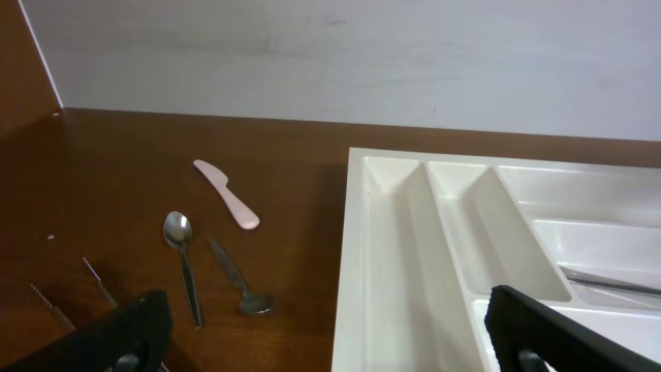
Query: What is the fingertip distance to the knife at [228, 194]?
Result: about 0.350 m
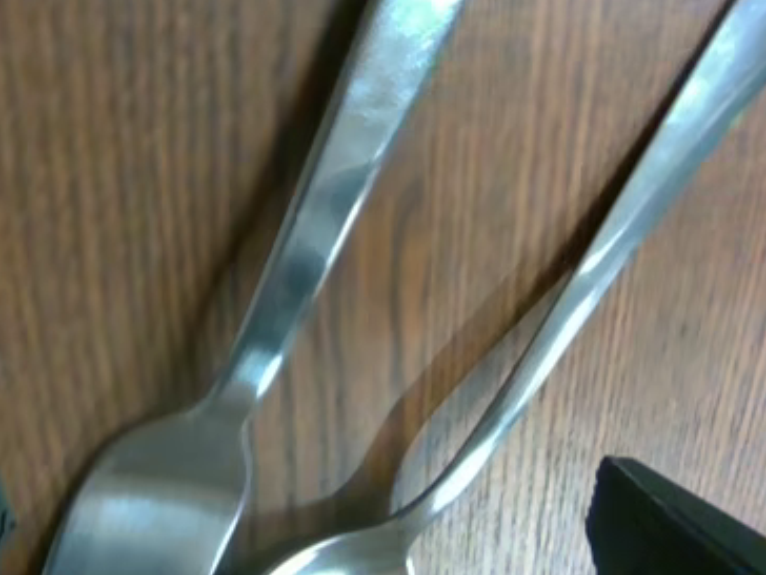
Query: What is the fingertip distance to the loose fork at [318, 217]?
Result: about 0.037 m
